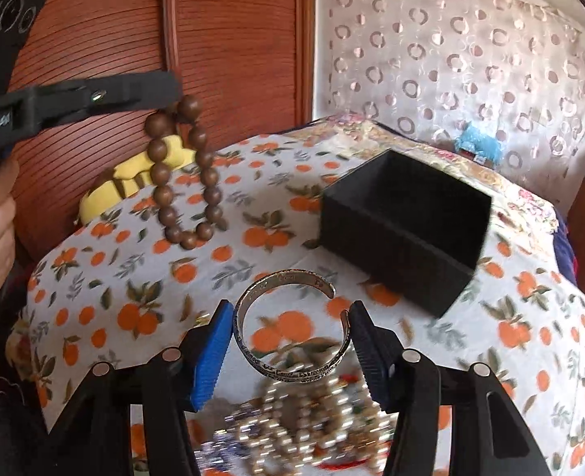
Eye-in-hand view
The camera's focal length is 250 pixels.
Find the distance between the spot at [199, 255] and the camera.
22.1 cm

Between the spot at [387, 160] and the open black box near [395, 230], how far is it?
12.8 cm

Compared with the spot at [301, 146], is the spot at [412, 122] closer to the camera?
No

